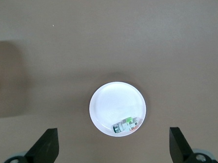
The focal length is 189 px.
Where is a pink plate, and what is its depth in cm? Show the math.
Pixel: (110, 105)
Edge pixels: (89, 109), (145, 109)
Apparent size = 145 − 89 = 56 px
Physical size ≈ 18.3 cm
Depth = focal length × physical size / apparent size = 189 × 18.3 / 56 = 61.8 cm
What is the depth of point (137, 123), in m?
0.611
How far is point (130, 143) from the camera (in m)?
0.635
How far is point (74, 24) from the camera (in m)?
0.605
